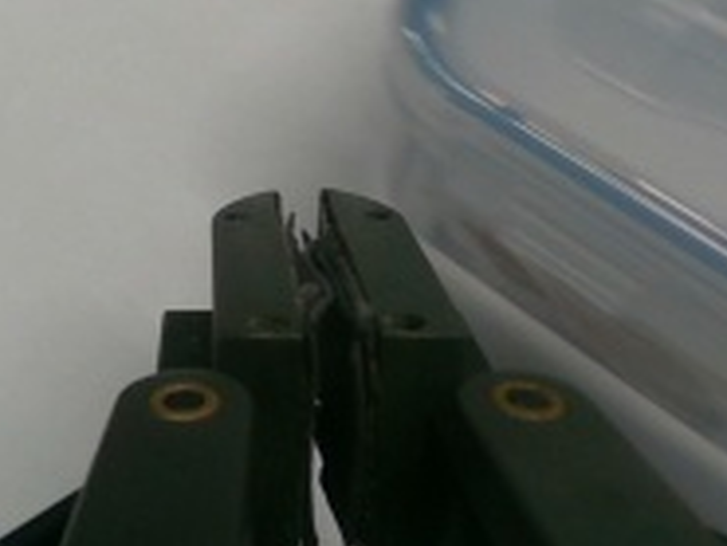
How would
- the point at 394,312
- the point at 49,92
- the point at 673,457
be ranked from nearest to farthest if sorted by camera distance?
the point at 394,312 < the point at 673,457 < the point at 49,92

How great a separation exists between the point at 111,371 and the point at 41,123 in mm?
55

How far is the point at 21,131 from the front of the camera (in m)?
0.164

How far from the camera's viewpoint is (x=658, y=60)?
12.2 cm

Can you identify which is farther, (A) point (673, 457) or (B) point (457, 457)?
(A) point (673, 457)

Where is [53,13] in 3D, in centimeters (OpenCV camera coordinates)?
(-6.8, -5.7, 17.7)

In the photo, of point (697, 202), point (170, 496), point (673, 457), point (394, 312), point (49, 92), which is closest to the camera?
point (170, 496)

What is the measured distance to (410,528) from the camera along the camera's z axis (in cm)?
7.8

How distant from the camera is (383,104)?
0.579 ft

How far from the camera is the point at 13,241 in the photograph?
0.508 feet

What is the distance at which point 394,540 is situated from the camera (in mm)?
79

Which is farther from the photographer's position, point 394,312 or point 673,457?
point 673,457

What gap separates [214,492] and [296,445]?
0.062 ft

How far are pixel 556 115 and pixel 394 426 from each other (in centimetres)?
5.7

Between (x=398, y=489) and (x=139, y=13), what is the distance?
5.37 inches

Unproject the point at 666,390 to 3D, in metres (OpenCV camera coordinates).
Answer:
(0.048, 0.019, 0.150)

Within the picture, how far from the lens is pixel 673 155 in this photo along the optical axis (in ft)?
0.380

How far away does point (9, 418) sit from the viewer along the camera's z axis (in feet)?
0.466

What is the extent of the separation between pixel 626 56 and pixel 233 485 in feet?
0.289

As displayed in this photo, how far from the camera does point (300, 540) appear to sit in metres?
0.080

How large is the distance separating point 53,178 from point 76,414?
4.8 cm

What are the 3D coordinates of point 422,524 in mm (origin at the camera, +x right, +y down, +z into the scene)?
(5, 22, 78)
